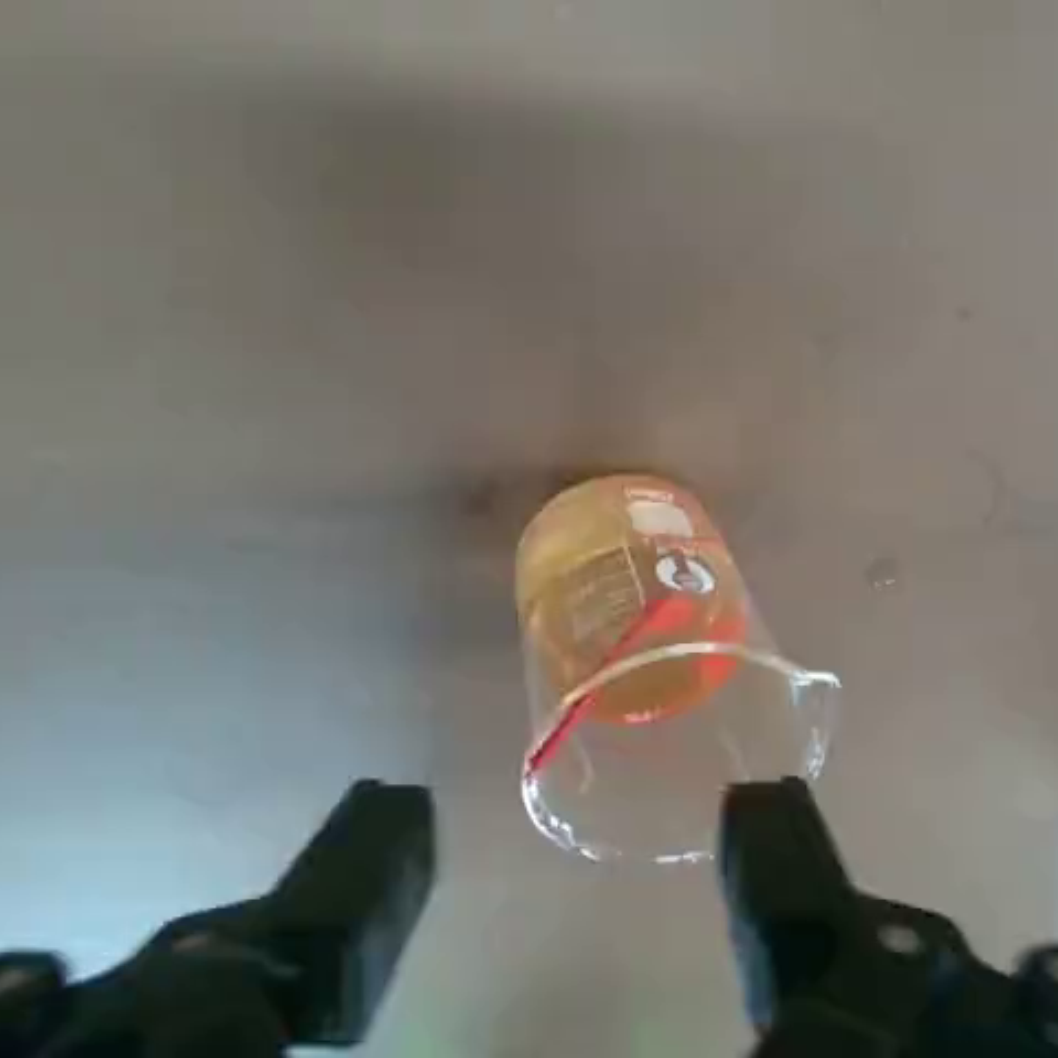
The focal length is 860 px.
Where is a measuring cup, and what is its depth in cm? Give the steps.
Location: (675, 737)
Edges: (673, 486), (684, 858)
Apparent size = √((684 - 673)² + (858 - 486)²) = 372 px
True size ≈ 10.9 cm
Distance from the camera = focal length · true size / apparent size = 860 · 10.9 / 372 = 25.2 cm
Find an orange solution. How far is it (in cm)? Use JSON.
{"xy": [607, 580], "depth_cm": 22.8}
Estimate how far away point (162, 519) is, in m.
0.257
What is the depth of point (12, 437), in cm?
23.6
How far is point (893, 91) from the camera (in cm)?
22.6
